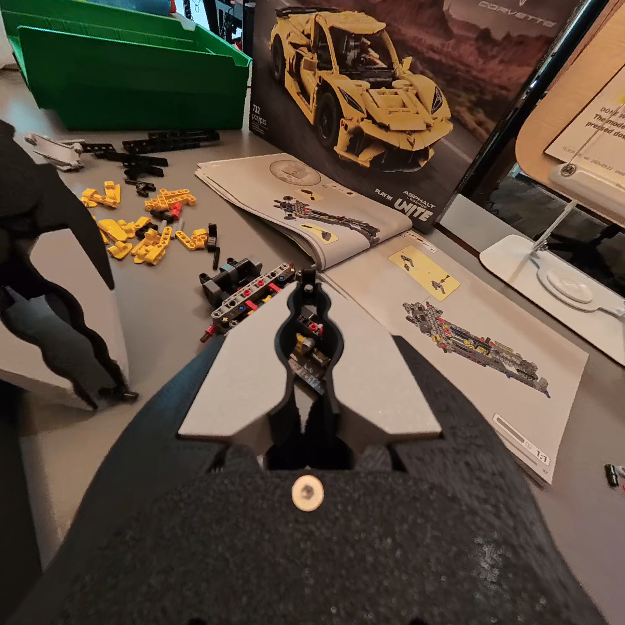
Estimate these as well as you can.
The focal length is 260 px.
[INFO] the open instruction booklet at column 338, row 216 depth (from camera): 0.349 metres
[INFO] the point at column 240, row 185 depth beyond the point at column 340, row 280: 0.076 metres
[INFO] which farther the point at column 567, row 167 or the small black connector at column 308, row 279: The point at column 567, row 167
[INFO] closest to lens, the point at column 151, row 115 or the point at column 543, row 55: The point at column 543, row 55
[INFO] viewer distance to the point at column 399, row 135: 0.351 metres
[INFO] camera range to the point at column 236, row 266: 0.236 metres
